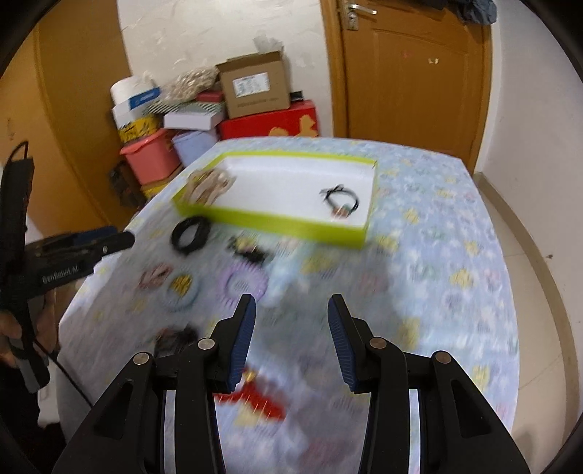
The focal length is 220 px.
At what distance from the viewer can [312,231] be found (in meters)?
0.238

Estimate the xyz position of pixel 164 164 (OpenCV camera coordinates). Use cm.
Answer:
(-53.5, -34.1, 80.7)

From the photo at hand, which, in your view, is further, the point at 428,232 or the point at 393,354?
the point at 428,232

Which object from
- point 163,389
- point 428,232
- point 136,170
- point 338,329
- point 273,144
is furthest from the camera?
point 136,170

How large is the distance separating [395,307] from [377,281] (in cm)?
3.2

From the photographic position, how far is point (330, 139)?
437mm

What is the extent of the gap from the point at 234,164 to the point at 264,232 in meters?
0.199

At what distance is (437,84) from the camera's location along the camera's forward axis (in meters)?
0.680

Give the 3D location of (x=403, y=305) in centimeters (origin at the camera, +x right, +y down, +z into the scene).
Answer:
(10.4, 5.6, 18.2)

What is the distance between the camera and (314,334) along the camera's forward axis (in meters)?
0.179

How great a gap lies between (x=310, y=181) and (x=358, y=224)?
11.5 cm

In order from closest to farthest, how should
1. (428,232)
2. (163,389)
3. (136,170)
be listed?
(163,389), (428,232), (136,170)

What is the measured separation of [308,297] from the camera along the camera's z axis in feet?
0.669

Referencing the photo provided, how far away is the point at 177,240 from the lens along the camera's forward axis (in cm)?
27.7

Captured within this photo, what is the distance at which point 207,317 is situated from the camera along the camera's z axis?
0.659 ft

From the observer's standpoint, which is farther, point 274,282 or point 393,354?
point 274,282

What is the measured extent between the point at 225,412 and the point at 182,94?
2.985ft

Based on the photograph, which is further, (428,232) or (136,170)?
(136,170)

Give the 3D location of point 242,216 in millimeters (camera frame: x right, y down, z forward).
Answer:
(-57, -34, 261)

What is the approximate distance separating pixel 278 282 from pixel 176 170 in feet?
2.956

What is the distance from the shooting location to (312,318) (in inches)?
7.47

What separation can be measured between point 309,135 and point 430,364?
0.925 m

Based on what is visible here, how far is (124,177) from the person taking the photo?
74.0 centimetres
